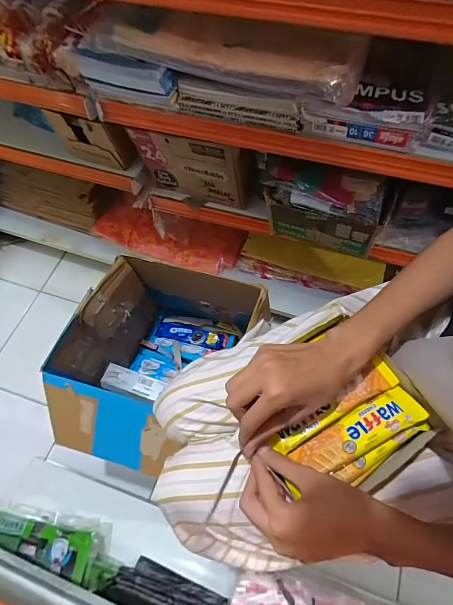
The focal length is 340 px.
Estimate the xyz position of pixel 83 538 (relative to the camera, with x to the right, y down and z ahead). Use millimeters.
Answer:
(-268, 452, 710)

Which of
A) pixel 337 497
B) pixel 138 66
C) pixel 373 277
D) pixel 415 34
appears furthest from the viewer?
pixel 373 277

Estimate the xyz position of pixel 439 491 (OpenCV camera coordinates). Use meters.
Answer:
(0.228, 0.201, 0.341)

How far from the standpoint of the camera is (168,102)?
1.877 ft

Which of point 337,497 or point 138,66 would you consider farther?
point 138,66

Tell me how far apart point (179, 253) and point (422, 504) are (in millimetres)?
842

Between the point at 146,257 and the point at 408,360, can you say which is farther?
the point at 146,257

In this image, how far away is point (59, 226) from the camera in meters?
1.119

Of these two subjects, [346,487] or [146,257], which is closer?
[346,487]

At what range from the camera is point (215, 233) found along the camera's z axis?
38.31 inches

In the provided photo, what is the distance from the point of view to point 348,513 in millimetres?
276

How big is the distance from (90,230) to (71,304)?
247 mm

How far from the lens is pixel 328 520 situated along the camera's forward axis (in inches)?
10.84

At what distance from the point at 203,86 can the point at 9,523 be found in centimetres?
88.1

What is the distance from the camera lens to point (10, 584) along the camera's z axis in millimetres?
607

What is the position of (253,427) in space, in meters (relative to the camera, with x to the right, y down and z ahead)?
(0.026, 0.112, 0.309)

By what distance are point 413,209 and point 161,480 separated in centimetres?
66.8

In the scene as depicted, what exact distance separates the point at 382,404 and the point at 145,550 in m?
0.635

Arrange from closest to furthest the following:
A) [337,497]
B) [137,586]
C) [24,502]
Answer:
[337,497]
[137,586]
[24,502]

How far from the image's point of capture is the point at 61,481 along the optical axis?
31.99 inches

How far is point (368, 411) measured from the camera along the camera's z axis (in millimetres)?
352

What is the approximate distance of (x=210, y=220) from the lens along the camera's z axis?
81.9cm

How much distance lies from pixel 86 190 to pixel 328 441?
0.966m
